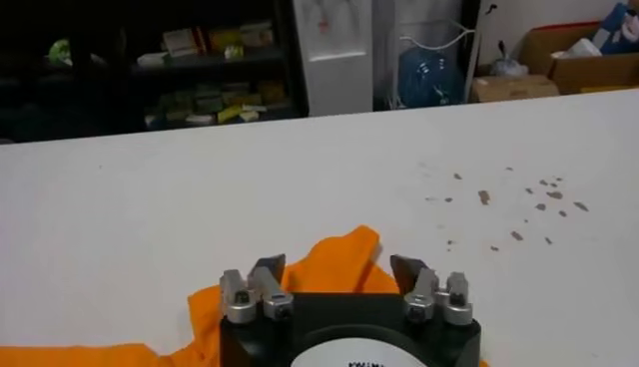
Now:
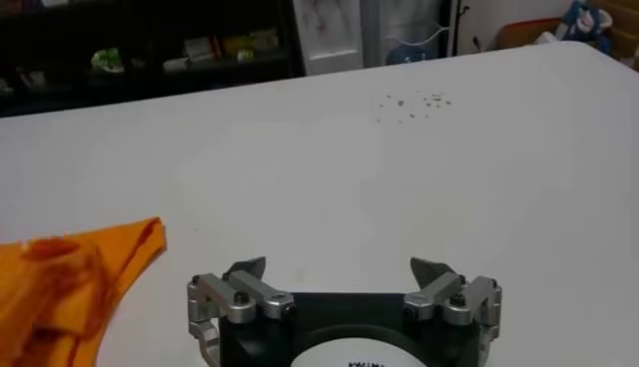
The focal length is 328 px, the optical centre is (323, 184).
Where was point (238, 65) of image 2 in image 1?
[225, 64]
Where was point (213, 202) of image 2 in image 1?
out of view
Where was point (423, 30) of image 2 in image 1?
[442, 30]
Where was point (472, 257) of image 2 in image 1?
out of view
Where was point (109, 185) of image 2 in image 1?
out of view
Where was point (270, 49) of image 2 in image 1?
[263, 46]
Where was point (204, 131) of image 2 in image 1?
[124, 228]
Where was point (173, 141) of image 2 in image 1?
[64, 248]
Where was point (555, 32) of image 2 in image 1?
[593, 38]
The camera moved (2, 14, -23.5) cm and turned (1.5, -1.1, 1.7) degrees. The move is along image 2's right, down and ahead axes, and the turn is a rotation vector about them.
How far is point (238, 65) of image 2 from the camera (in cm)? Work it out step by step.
In image 1: (225, 64)
Lens distortion: small
Without the rotation = (225, 64) rotated by (-1.5, 1.1, -1.7) degrees = (229, 77)
Parallax in y = 77 − 65 = 12 px
Pixels from centre = 77 − 184 = -107 px
Depth = (focal length × move down − pixels from centre × move ahead) / parallax = (328 × 14 − (-107) × (-23.5)) / 12 = (4592 − 2514.5) / 12 = 2077.5 / 12 = 173.1 cm
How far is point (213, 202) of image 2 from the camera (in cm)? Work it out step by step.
In image 1: out of view, so can't triangulate
Depth by eye ≈ 39.4 cm
